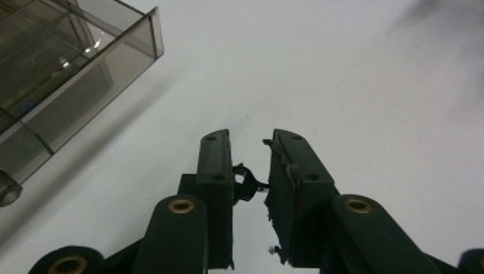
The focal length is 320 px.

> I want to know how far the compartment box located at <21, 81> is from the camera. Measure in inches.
7 in
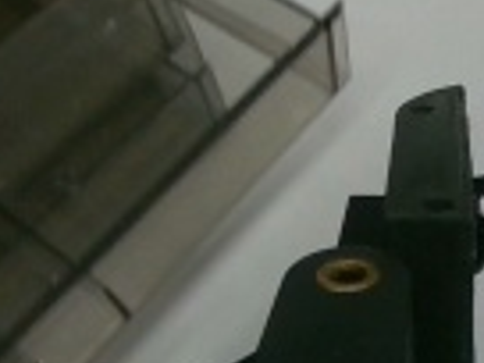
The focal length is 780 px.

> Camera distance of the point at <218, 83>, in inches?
11 in
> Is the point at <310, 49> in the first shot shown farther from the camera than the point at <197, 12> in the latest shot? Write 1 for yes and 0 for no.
1
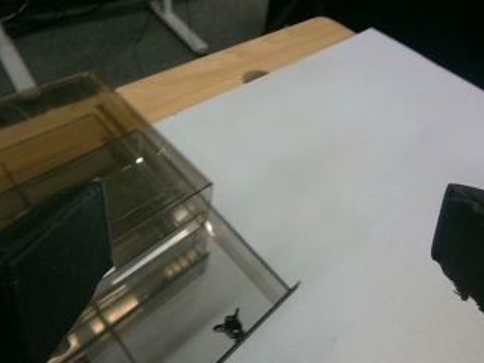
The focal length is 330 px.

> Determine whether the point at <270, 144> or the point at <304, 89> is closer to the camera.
the point at <270, 144>
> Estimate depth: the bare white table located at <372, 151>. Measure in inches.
15 in
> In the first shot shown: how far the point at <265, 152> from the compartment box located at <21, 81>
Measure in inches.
6 in
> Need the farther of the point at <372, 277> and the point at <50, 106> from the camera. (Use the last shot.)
the point at <372, 277>
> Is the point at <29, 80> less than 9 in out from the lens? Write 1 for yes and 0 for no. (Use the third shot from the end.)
1
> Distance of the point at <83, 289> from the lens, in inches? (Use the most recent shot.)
3 in
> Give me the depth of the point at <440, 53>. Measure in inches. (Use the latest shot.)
26 in
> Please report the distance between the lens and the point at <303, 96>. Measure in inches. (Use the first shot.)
10 in
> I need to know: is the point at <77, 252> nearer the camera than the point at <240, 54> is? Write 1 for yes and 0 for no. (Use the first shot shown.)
1
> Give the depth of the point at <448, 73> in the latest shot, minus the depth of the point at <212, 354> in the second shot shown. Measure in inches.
10 in
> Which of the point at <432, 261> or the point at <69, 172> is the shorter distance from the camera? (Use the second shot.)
the point at <432, 261>
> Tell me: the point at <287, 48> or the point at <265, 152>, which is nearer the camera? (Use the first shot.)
the point at <265, 152>
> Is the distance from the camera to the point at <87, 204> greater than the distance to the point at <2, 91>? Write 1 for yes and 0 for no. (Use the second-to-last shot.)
1
